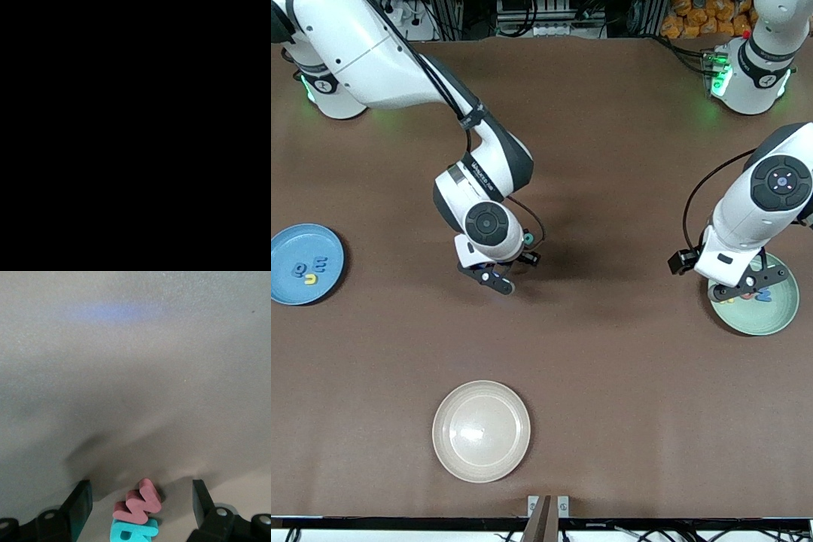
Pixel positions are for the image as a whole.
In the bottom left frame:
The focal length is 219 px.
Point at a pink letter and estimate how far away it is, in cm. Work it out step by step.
Pixel: (138, 504)
Edges: (126, 493), (148, 516)
Span in pixels = √((148 − 126)² + (516 − 493)²) = 32 px
Real span ≈ 2.3 cm
Distance = focal length × real span ÷ span in pixels = 219 × 2.3 ÷ 32 = 15.7 cm
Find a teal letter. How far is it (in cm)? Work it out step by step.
Pixel: (134, 529)
Edges: (110, 530), (158, 530)
Span in pixels = 158 − 110 = 48 px
Real span ≈ 3.5 cm
Distance = focal length × real span ÷ span in pixels = 219 × 3.5 ÷ 48 = 16.0 cm
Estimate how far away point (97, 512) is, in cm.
16.0
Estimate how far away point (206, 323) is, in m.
0.120
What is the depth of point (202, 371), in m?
0.130
